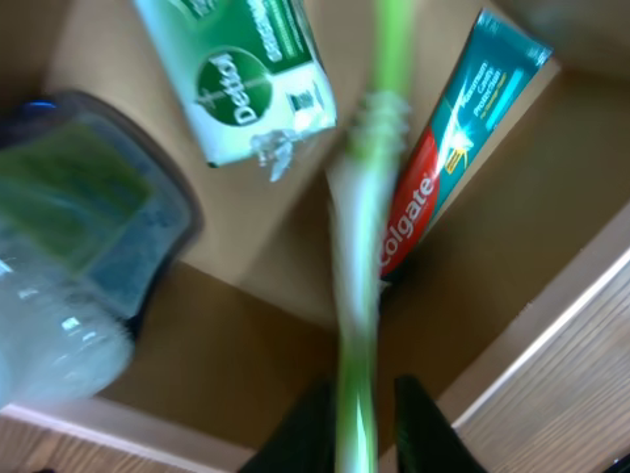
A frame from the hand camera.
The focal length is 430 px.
Someone faces the lens and wants the toothpaste tube at (463, 145). Starting from the green packet at (242, 79), which way should they reach, their left or right? -> left
If a robot told to pick up whichever of the green packet at (242, 79) or the toothpaste tube at (463, 145) is on the left grabbed the wrong one, which did it grab? -> the toothpaste tube
